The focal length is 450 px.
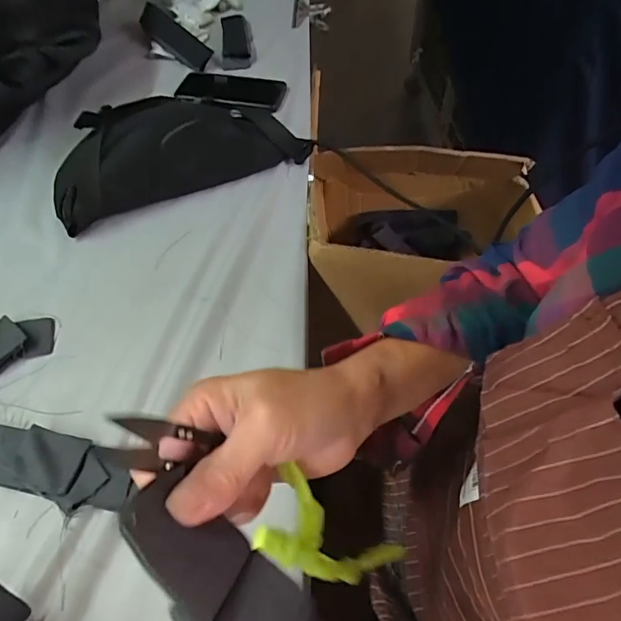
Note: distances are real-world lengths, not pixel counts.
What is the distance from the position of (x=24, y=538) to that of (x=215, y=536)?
250mm

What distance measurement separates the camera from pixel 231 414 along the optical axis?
0.213m

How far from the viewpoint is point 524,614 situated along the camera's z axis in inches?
8.14

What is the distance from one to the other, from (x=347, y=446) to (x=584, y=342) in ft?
0.429

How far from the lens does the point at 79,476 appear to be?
35.1 centimetres

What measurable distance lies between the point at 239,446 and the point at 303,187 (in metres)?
0.450

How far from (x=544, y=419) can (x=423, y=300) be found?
119 mm

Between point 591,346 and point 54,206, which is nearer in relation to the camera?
point 591,346

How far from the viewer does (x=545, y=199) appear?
1000mm

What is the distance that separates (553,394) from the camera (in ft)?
0.769

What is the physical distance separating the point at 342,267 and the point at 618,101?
0.752 m

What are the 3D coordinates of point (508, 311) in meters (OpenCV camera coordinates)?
(0.145, 0.001, 0.325)

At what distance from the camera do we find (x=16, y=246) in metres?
0.516

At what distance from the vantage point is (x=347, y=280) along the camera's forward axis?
20.46 inches

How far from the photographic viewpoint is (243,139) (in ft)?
1.763

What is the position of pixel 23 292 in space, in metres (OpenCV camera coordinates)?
(-0.306, -0.019, 0.474)

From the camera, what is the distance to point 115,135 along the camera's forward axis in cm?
53.0

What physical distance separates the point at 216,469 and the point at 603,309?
192 mm

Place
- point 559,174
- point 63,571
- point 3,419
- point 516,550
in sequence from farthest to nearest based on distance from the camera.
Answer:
point 559,174 > point 3,419 > point 63,571 > point 516,550

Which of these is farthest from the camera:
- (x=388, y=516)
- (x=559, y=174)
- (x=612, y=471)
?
(x=559, y=174)

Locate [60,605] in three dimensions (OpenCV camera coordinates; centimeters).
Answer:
(-17.3, 20.4, 30.8)

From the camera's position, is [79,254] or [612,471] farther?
[79,254]

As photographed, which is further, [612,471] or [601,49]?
[601,49]
